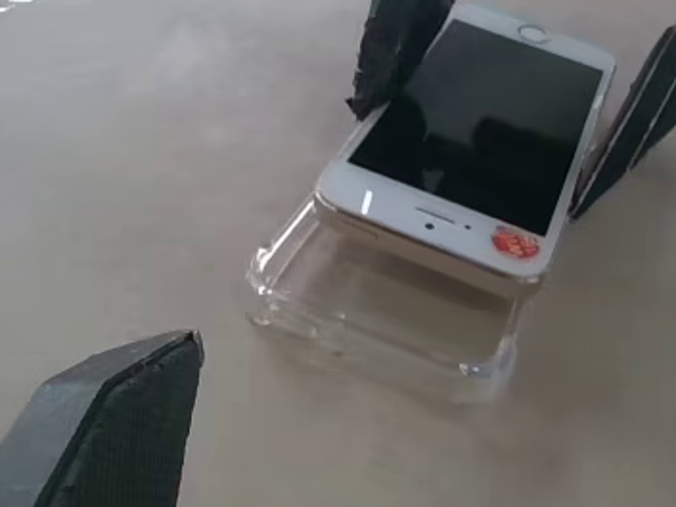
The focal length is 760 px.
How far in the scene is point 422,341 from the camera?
158 mm

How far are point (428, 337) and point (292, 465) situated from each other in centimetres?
4.2

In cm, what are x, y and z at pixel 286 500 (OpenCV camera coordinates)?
(-0.9, 4.3, 12.8)

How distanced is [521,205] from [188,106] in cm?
9.2

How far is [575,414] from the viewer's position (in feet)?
0.488

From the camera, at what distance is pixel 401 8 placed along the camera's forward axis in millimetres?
190

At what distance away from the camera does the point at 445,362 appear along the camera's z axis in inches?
6.09

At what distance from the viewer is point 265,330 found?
157 millimetres

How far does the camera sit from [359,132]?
186mm

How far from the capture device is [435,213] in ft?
0.545

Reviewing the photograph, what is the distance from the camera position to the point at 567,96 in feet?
0.717

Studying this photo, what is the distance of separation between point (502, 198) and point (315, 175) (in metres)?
0.049

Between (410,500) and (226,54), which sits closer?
(410,500)

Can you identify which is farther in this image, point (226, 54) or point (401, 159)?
point (226, 54)

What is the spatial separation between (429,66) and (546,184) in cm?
5.2

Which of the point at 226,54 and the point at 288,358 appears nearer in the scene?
the point at 288,358

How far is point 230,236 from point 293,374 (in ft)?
0.132

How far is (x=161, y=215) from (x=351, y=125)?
0.211ft

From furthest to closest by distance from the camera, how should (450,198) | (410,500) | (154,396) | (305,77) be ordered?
1. (305,77)
2. (450,198)
3. (410,500)
4. (154,396)

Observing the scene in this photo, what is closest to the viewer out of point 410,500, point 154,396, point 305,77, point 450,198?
point 154,396

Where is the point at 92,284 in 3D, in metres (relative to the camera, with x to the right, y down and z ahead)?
(-0.050, 0.006, 0.158)

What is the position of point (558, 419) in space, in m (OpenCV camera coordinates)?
(0.044, 0.034, 0.147)

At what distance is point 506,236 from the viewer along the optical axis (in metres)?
0.171
